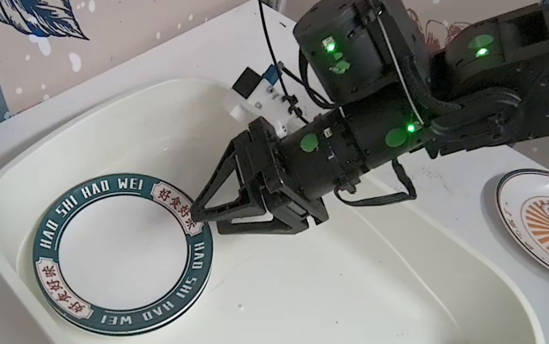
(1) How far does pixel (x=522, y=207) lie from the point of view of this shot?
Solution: about 66.3 centimeters
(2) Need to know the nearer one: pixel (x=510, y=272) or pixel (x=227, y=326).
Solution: pixel (x=227, y=326)
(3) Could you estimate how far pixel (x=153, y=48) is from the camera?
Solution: about 74.9 centimeters
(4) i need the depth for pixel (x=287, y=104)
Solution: about 42.9 centimeters
